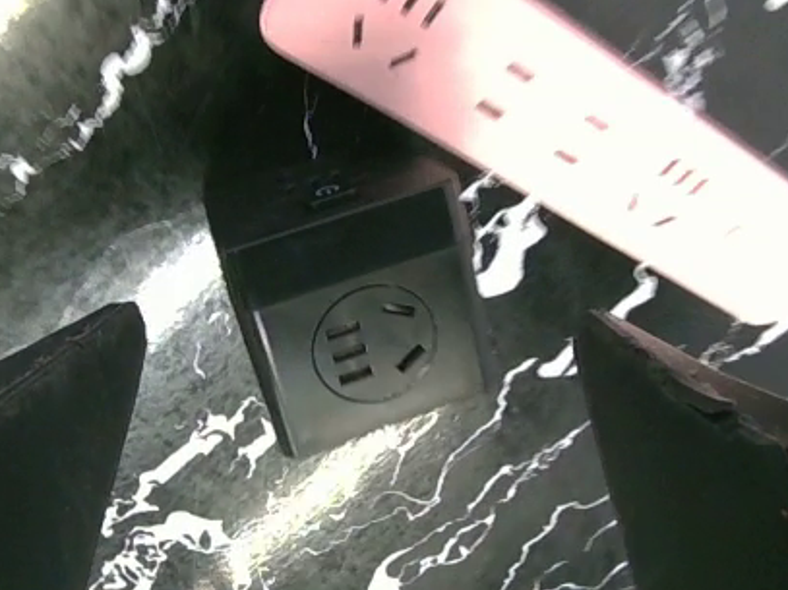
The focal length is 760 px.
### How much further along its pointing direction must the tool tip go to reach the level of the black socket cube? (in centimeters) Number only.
1.4

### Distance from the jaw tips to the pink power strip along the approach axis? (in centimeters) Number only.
7.6

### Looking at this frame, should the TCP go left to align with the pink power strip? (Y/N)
N

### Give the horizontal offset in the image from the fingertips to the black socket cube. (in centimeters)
0.1 left

